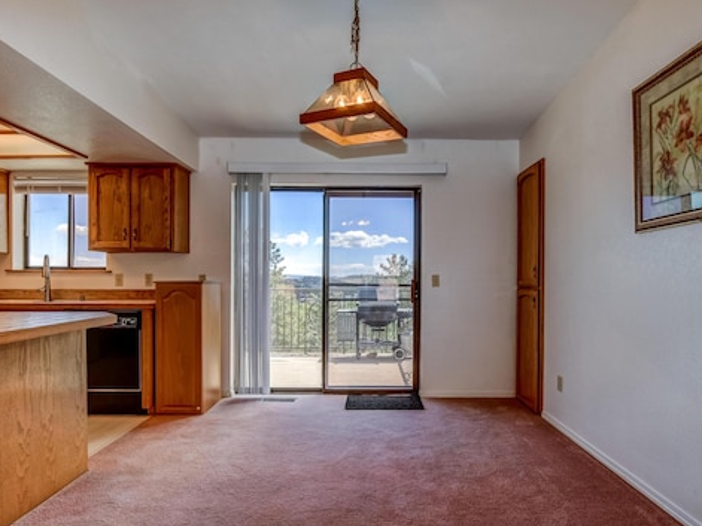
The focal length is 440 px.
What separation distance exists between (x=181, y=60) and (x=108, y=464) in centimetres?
257

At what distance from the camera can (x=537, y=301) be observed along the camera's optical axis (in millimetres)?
3718

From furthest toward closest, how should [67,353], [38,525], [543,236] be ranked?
1. [543,236]
2. [67,353]
3. [38,525]

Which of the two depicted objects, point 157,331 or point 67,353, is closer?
point 67,353

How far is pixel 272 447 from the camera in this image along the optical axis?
3035mm

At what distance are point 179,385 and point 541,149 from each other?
368cm

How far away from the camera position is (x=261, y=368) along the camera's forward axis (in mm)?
4347

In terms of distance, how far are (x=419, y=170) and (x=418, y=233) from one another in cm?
62

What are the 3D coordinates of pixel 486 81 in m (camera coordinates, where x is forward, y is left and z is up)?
(3.14, -0.97, 1.30)

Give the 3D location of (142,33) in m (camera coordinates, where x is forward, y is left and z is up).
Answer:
(2.61, 1.18, 1.30)

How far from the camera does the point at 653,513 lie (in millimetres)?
2040

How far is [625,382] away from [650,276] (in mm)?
640

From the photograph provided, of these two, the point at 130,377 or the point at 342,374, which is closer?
the point at 130,377

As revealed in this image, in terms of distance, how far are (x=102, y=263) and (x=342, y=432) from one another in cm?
306

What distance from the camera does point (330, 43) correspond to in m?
2.69

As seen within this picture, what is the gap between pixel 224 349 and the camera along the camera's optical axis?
4409mm

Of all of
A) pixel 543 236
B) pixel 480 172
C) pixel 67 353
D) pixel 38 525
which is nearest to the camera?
pixel 38 525

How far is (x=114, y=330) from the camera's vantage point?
3.85 meters

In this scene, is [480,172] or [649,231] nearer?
[649,231]

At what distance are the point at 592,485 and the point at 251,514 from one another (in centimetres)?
183

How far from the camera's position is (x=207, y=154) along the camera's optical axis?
445 centimetres

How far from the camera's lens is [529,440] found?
10.0ft

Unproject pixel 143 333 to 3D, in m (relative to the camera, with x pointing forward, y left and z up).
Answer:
(3.87, 1.75, -0.60)
